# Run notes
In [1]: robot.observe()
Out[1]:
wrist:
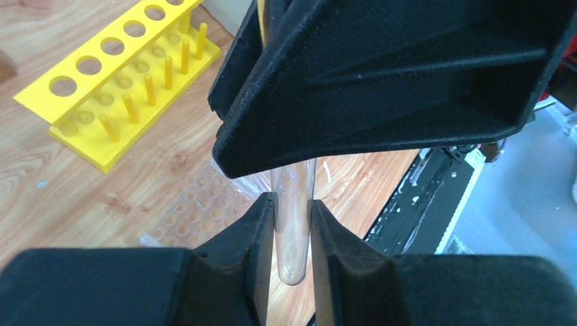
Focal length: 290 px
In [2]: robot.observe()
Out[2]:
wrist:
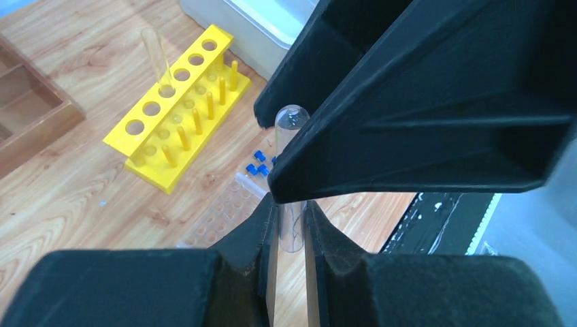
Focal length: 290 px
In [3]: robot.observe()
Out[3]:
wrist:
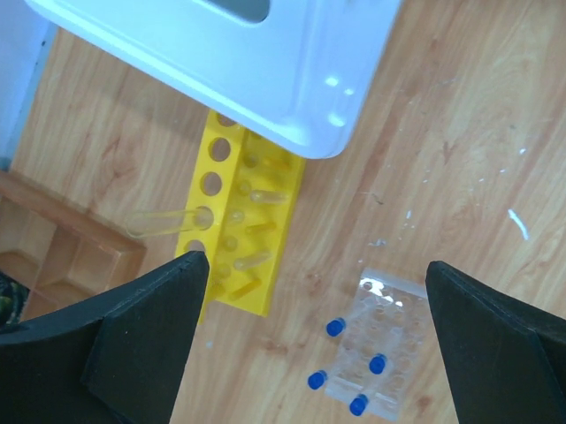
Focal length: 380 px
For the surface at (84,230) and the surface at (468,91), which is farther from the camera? surface at (84,230)
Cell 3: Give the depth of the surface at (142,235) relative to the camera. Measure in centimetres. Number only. 46.9
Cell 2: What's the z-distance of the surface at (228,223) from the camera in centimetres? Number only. 42.9
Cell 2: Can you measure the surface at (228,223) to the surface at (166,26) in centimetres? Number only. 37.3
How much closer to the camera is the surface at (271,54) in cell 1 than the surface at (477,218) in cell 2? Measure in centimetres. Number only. 45.1
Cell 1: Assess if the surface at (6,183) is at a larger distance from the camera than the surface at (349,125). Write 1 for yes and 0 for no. 1
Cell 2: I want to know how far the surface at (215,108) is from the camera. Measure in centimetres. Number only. 47.5
